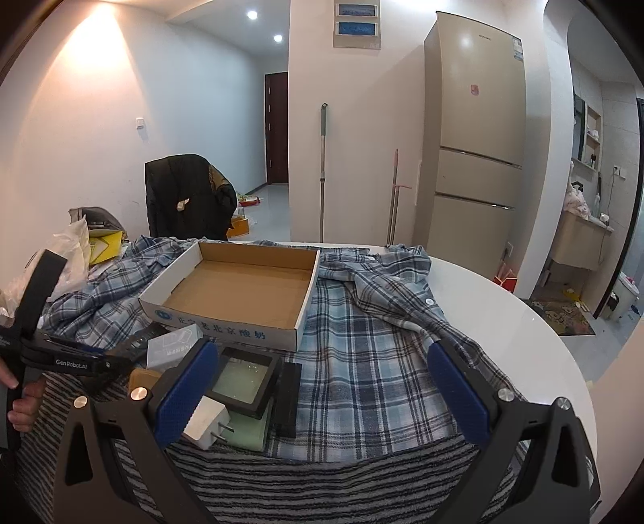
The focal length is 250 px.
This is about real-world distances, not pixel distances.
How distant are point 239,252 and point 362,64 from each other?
5.283 ft

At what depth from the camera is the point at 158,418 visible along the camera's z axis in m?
0.054

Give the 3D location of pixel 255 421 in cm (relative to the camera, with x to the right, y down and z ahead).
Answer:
(-5.9, 13.7, 18.8)

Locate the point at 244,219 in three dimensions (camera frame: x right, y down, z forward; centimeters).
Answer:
(-75.3, -49.4, 234.2)

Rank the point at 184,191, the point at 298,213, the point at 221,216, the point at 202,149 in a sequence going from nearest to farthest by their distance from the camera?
1. the point at 184,191
2. the point at 221,216
3. the point at 298,213
4. the point at 202,149

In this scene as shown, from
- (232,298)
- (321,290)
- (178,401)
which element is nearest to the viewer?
(178,401)

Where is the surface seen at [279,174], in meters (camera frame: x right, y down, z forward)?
(-0.771, -1.744, 4.293)

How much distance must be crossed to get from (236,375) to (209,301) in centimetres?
16.1

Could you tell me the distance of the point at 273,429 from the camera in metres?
0.191

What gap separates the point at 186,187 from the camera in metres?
1.345

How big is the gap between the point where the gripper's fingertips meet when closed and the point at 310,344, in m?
0.172

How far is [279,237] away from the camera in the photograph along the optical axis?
236.0 centimetres

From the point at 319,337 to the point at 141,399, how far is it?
249 millimetres

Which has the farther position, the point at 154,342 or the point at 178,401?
the point at 154,342

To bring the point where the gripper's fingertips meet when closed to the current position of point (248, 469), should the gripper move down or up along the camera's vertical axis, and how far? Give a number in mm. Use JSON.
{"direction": "down", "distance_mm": 117}

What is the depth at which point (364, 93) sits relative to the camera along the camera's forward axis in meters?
1.328

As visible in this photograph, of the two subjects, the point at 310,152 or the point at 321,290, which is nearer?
the point at 321,290

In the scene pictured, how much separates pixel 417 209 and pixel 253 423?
1.688 m

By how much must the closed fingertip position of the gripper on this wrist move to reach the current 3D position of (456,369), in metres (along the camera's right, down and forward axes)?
(0.049, 0.000, -0.052)

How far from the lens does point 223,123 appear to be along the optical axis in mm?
2655

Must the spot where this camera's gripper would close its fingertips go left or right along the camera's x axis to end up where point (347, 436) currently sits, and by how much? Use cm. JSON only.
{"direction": "right", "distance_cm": 2.3}

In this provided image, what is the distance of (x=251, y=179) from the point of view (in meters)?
3.760

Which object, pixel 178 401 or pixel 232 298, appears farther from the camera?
pixel 232 298

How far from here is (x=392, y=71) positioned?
120.4cm

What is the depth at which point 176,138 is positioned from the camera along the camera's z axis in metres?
1.897

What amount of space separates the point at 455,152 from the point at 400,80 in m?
0.720

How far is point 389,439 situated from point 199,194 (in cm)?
158.1
